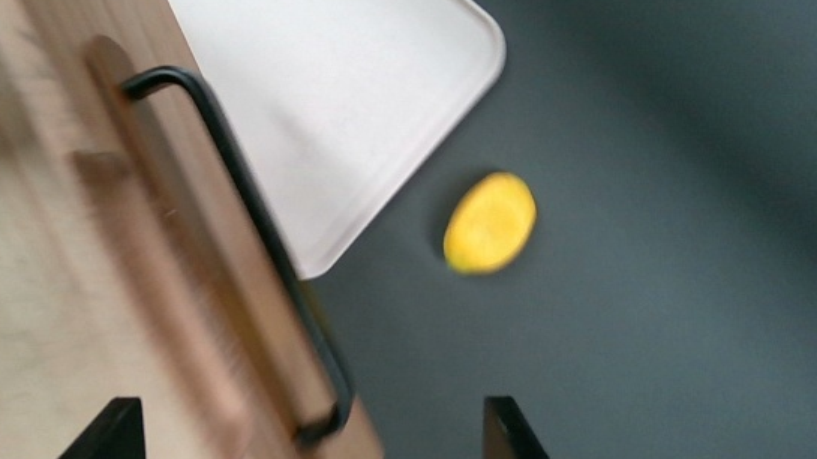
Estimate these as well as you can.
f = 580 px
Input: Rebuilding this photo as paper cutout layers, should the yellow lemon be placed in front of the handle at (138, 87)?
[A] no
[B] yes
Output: A
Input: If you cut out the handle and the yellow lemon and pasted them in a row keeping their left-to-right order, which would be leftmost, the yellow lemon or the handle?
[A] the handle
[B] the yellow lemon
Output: A
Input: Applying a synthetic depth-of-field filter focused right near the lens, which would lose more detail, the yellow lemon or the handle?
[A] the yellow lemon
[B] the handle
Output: A
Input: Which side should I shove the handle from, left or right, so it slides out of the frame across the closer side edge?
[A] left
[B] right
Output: B
